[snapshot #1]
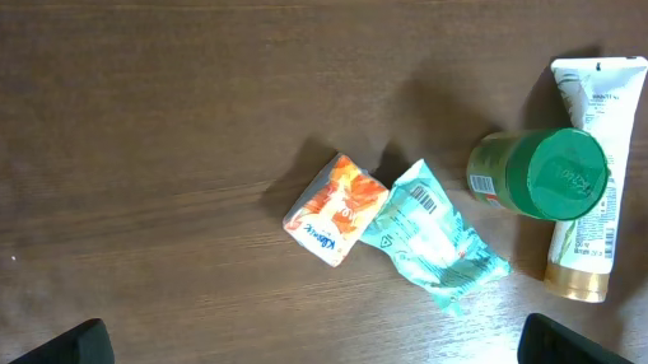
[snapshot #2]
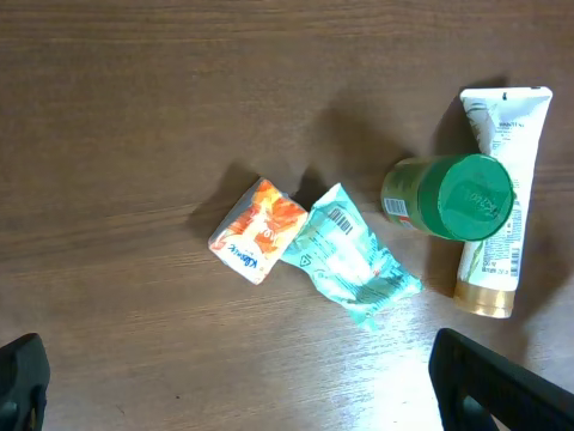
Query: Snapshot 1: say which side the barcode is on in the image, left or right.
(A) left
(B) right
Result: B
